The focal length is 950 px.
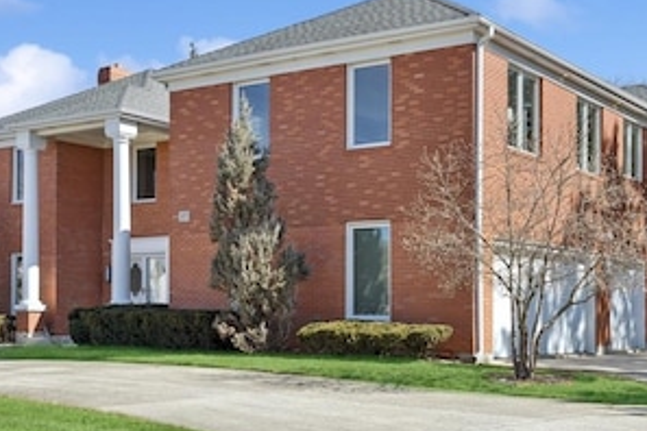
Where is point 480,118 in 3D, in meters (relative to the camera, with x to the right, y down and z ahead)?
(3.02, -1.86, 18.13)

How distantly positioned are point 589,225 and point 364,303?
18.4 ft

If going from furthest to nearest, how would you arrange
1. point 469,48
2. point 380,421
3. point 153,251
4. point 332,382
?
point 153,251
point 469,48
point 332,382
point 380,421

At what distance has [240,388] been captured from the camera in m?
13.4

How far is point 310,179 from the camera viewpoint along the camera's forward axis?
20.7 m

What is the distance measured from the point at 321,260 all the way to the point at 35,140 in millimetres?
11310

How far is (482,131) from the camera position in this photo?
18.1 meters

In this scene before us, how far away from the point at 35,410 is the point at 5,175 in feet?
69.4

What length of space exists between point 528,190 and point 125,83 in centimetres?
1513

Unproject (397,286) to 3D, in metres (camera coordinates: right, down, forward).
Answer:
(1.50, 1.43, 19.09)

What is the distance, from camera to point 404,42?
19.3 meters

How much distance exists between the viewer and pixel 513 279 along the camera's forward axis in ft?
53.1

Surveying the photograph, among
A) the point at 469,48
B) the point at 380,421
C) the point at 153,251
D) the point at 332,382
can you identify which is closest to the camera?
the point at 380,421

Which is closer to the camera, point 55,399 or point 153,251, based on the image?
point 55,399

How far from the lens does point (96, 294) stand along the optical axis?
95.1ft

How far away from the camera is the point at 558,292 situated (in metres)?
21.1

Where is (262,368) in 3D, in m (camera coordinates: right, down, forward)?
(-1.01, 2.58, 16.13)

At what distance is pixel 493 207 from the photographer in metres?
17.9

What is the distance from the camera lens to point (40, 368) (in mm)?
16533

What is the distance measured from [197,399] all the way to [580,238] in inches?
297

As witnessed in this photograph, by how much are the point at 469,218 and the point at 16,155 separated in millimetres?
17142

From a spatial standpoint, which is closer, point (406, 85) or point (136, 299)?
point (406, 85)

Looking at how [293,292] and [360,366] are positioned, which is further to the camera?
[293,292]
